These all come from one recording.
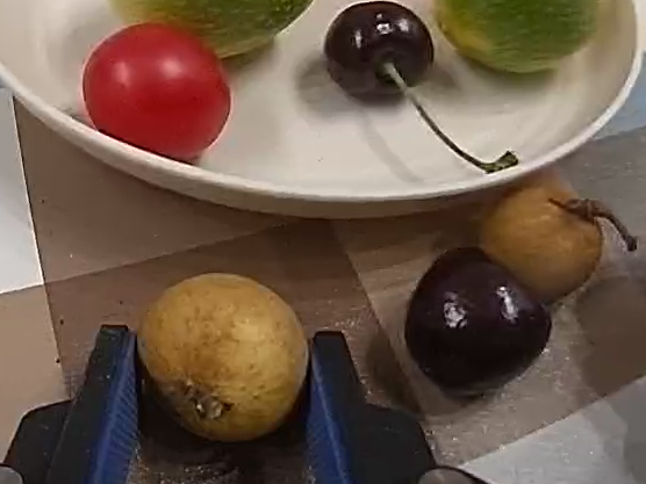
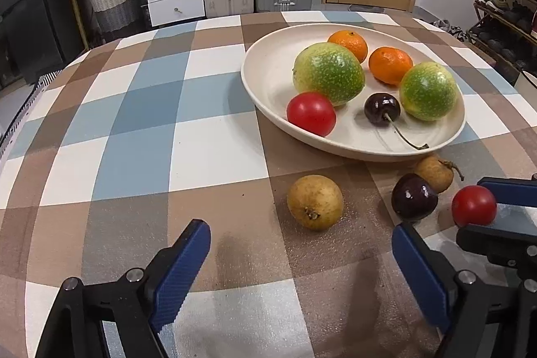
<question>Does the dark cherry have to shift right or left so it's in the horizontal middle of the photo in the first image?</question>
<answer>left</answer>
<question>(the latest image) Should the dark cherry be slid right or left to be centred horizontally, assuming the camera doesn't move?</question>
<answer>left</answer>
